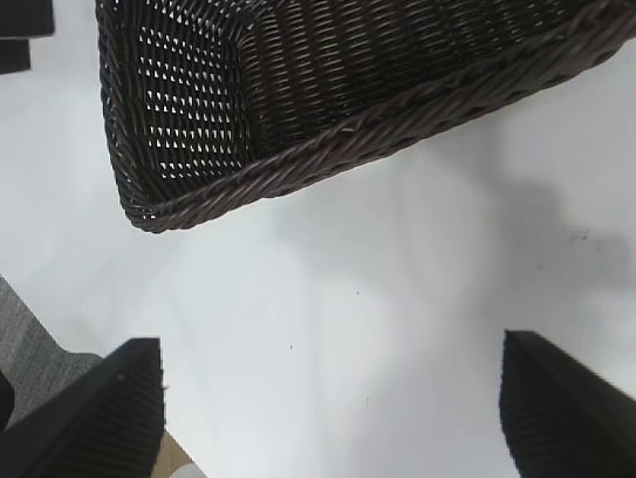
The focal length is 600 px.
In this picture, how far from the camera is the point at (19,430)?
About 3.4 inches.
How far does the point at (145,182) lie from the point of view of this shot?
About 13.0 inches.
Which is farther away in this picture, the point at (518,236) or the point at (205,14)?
The point at (205,14).
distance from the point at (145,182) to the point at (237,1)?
About 5.5 inches.
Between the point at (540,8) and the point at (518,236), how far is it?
About 4.6 inches.
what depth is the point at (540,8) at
About 11.9 inches.
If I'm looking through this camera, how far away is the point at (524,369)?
About 4.2 inches.
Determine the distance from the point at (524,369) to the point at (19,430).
About 3.2 inches.
